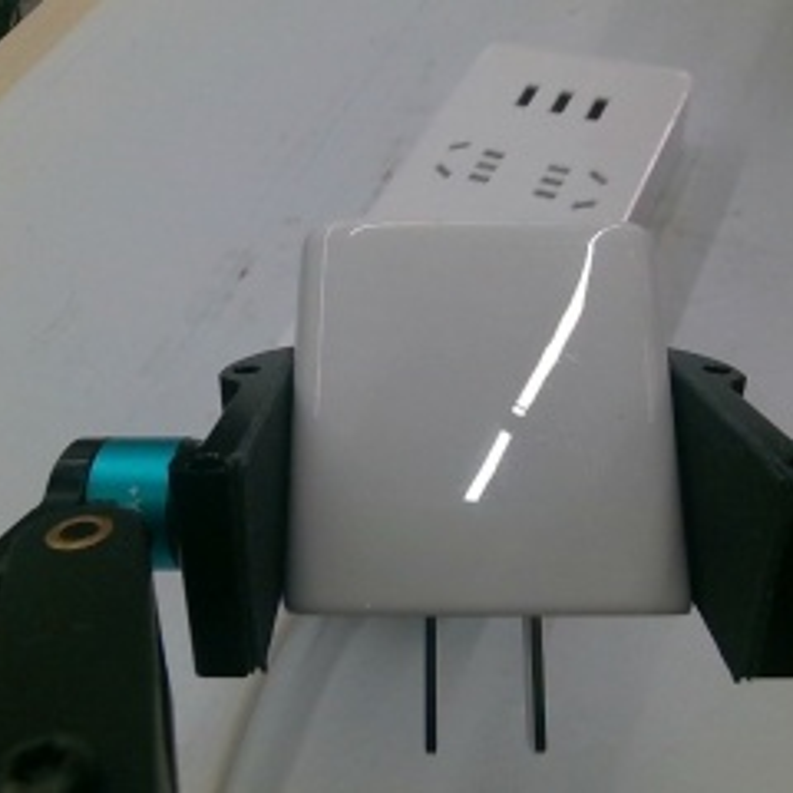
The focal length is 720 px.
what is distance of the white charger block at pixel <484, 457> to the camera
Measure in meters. I'd estimate 0.088 m.
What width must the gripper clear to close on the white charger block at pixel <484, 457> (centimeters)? Approximately 4.7 cm.
